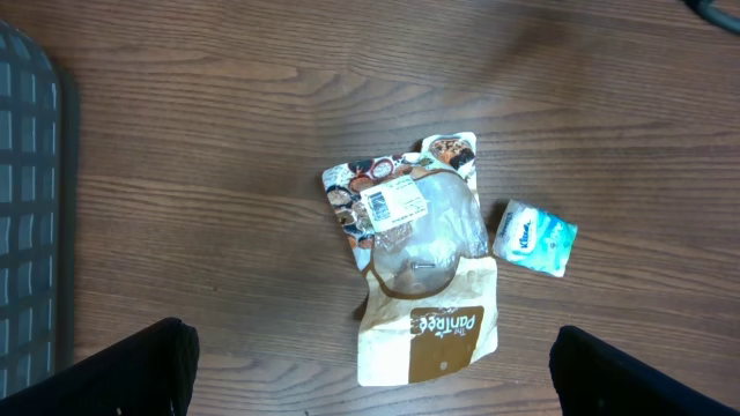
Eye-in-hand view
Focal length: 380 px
Operator: Which is shorter in length in real life, the small teal packet at pixel (535, 237) or the white label at pixel (394, 201)?
Robot: the white label
Operator: the move from the white label at pixel (394, 201) to the small teal packet at pixel (535, 237) in camera left/right, up/down, forward/back? Give it in inches.
Robot: right: 5.0 inches, down: 1.2 inches, forward: 0.7 inches
